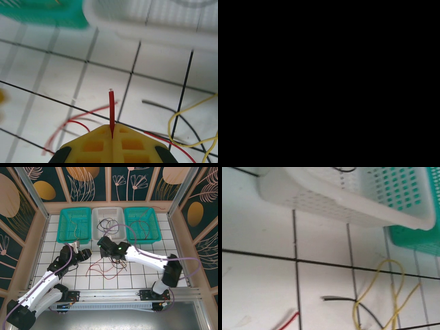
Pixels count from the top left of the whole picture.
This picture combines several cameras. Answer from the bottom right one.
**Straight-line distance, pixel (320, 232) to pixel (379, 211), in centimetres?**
10.4 cm.

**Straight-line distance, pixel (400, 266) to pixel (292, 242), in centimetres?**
23.6 cm.

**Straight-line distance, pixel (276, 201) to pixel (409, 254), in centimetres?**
30.9 cm.

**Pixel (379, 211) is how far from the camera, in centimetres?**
25.4 cm.

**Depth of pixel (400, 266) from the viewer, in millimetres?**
443 mm.

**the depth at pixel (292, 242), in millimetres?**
295 mm.

